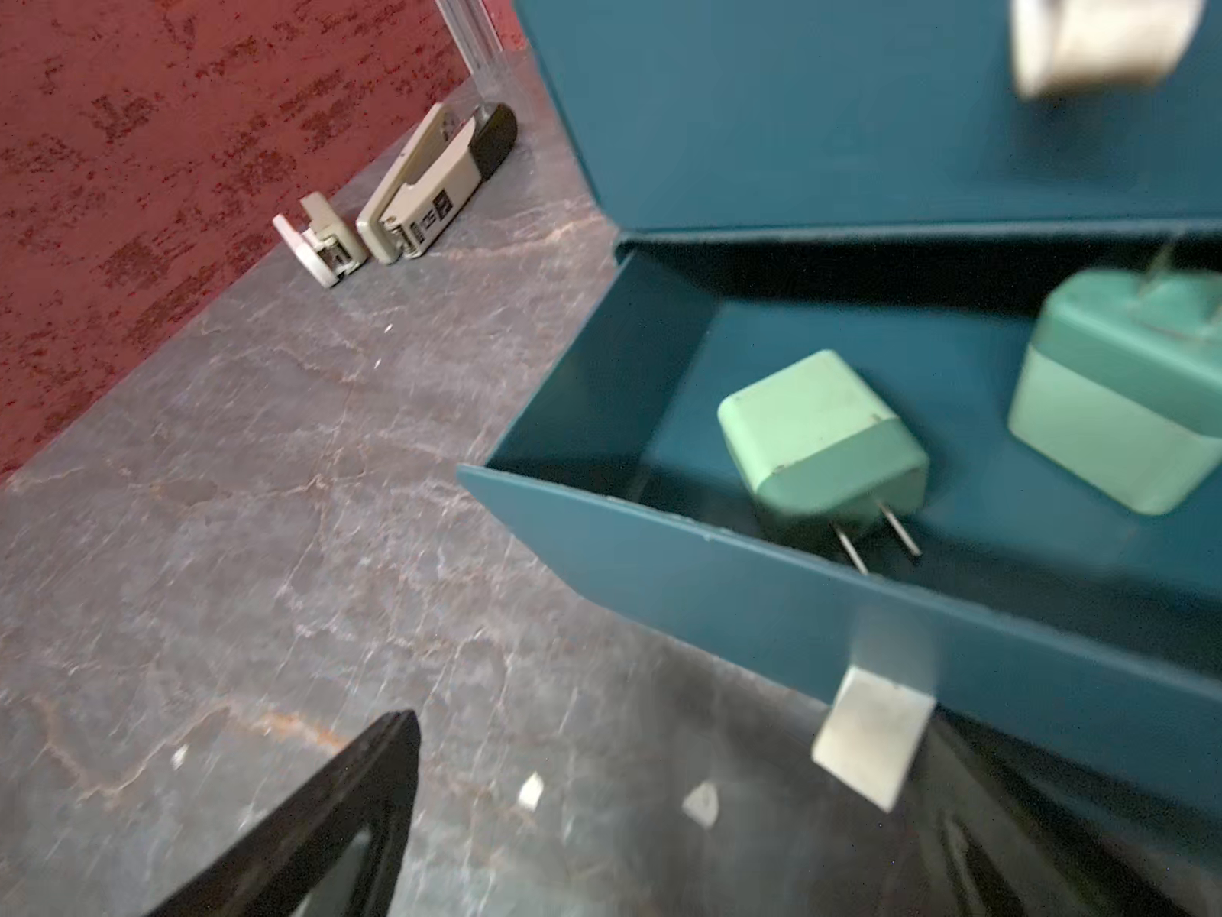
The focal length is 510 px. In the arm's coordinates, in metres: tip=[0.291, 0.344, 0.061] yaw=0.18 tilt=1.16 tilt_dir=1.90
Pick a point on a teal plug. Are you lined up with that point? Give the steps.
Teal plug: pixel (827, 453)
Going straight down, the gripper lands at: (716, 783)
Gap right in the image: about 0.042 m
Gap up in the image: about 0.063 m
Image right, in the arm's axes = (cos(yaw), sin(yaw)) = (cos(0.18), sin(0.18)) = (0.984, 0.179)
Image up, in the arm's axes = (-sin(yaw), cos(yaw)) = (-0.179, 0.984)
Move = gap right * image right + gap up * image up = 0.042 * (0.984, 0.179) + 0.063 * (-0.179, 0.984) = (0.030, 0.070) m
Target = tip + move = (0.291, 0.344) + (0.030, 0.070) = (0.321, 0.414) m
Length of the move = sqrt(0.030^2 + 0.070^2) = 0.076 m
Lined up (within 0.02 m)? 0.076 >= 0.02, so no
